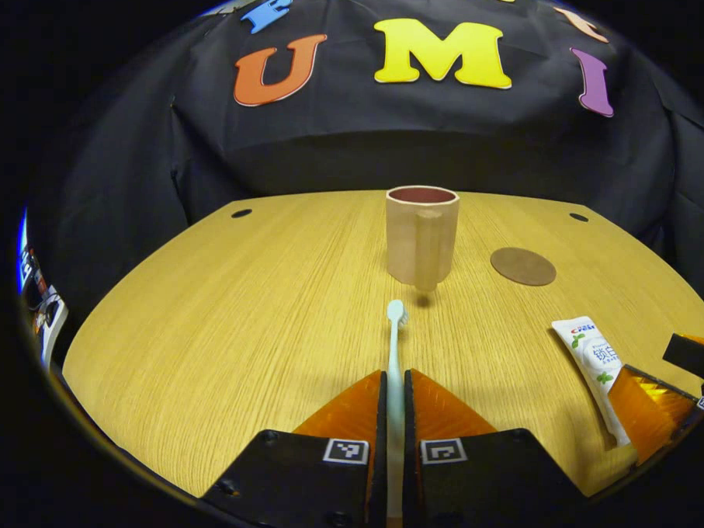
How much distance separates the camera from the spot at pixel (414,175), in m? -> Around 0.548 m.
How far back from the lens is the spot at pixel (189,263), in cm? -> Its depth is about 35.4 cm.
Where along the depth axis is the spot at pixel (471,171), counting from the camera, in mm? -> About 511 mm.
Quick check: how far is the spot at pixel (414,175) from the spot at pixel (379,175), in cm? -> I get 8.4 cm.
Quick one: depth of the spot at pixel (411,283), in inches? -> The depth is 10.0 in.
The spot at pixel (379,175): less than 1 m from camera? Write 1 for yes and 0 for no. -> 1
